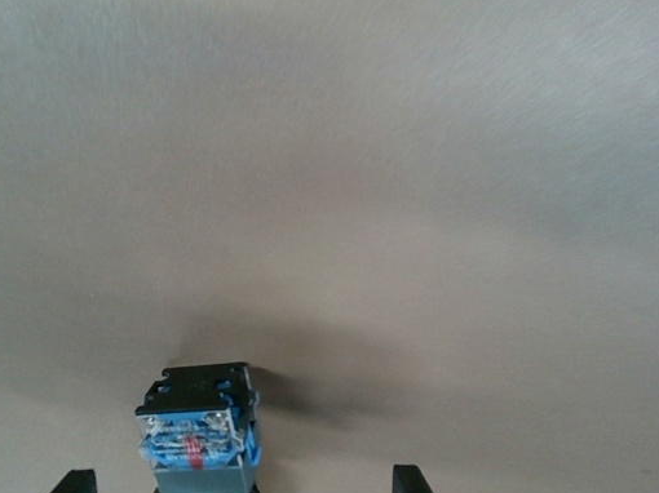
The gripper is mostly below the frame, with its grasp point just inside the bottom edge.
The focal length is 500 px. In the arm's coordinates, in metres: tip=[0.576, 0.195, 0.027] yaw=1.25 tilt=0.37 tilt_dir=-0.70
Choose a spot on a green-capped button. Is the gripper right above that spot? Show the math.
Green-capped button: at (204, 471)
Going straight down, the gripper lands at: (254, 454)
Offset right in the picture ~ -0.017 m
Offset up in the picture ~ -0.003 m
Picture right, in the arm's axes = (cos(yaw), sin(yaw)) = (cos(1.25), sin(1.25)) = (0.315, 0.949)
Picture up, in the arm's axes = (-sin(yaw), cos(yaw)) = (-0.949, 0.315)
Move = offset right * picture right + offset up * picture up = -0.017 * (0.315, 0.949) + (-0.003) * (-0.949, 0.315) = (-0.003, -0.017) m
Target = tip + move = (0.576, 0.195) + (-0.003, -0.017) = (0.573, 0.178) m
Length of the move = sqrt((-0.003)**2 + (-0.017)**2) = 0.017 m
Lined up (within 0.02 m)? 0.017 < 0.02, so yes
